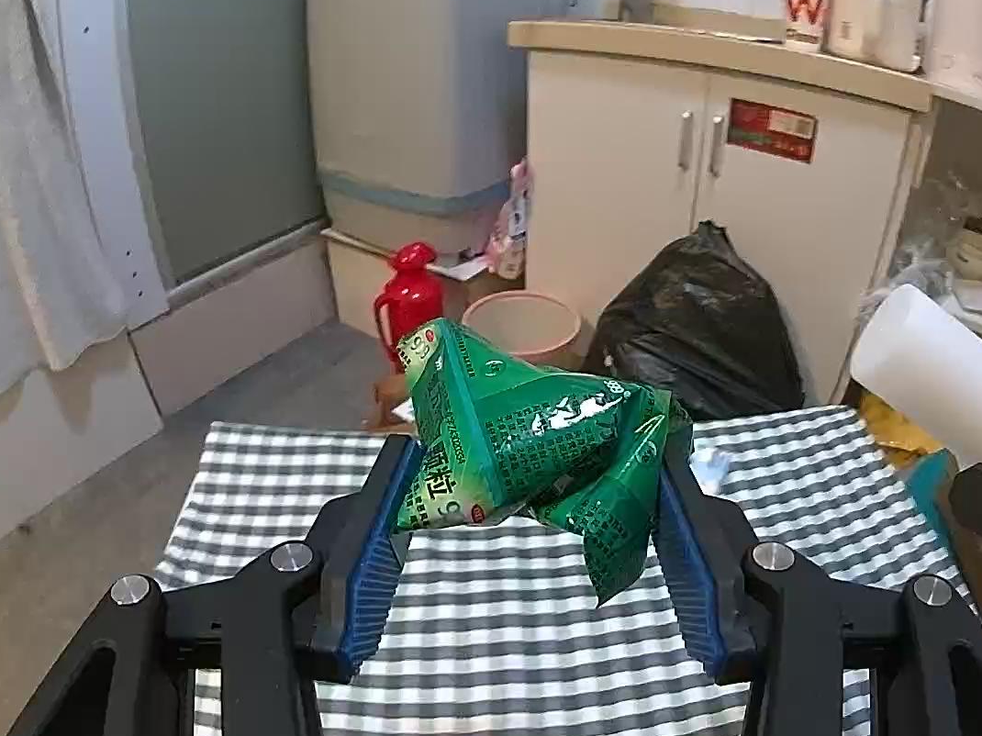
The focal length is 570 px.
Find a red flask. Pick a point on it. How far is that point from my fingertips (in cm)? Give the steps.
Where the fingertips would meet: at (529, 454), depth ≈ 13.1 cm
Red flask: at (411, 300), depth ≈ 109.9 cm
Ahead = object depth − fingertip depth = 109.9 − 13.1 = 96.8 cm
Right of the fingertips ≈ -23.2 cm
Down from the fingertips ≈ -4.7 cm
Straight-line distance = √(ahead² + right² + down²) = √(96.8² + (-23.2)² + (-4.7)²) = 99.7 cm
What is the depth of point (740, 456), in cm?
42.7
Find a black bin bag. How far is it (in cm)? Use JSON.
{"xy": [697, 328], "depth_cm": 88.9}
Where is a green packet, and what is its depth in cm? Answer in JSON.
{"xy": [563, 449], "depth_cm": 10.1}
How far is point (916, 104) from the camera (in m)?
0.648
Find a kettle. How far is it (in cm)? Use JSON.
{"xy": [966, 14], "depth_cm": 61.4}
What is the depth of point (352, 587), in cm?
7.3
